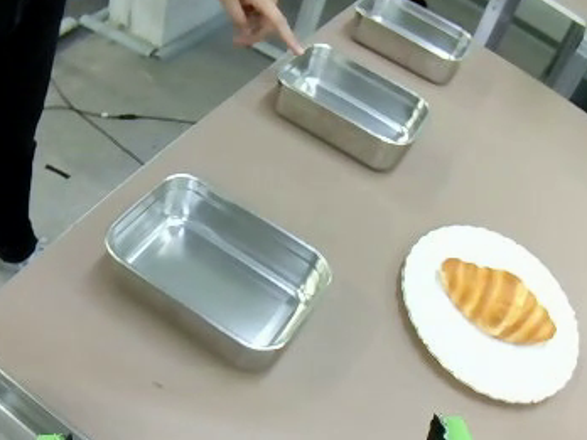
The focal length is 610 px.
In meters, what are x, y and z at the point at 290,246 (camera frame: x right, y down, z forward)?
(-0.002, 0.025, 0.570)

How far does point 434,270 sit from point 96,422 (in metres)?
0.383

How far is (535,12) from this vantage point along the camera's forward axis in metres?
3.176

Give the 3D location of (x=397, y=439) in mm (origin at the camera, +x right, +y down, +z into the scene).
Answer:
(97, 193, 519)

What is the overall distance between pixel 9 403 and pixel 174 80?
1.929m

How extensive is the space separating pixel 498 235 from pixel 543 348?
15.1 centimetres

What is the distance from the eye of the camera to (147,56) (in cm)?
227.7

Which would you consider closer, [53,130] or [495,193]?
[495,193]

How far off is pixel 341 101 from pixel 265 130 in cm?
13.9

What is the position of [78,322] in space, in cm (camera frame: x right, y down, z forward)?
(-18.7, 8.9, 50.5)

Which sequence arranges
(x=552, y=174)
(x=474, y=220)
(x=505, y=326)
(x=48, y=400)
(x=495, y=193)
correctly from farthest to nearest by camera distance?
(x=552, y=174) → (x=495, y=193) → (x=474, y=220) → (x=505, y=326) → (x=48, y=400)

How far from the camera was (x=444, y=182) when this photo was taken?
774 millimetres

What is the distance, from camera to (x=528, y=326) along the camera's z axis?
612 millimetres

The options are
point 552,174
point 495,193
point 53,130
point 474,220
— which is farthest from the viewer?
point 53,130

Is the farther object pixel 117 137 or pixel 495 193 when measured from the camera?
pixel 117 137

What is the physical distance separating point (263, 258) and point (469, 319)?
0.746ft

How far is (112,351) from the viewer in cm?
49.7

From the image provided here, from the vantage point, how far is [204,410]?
1.598ft

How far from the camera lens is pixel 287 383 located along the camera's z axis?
1.725ft

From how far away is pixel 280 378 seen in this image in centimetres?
52.8

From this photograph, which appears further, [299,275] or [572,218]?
[572,218]

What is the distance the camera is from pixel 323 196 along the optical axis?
0.694m

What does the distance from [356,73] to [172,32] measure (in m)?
1.637
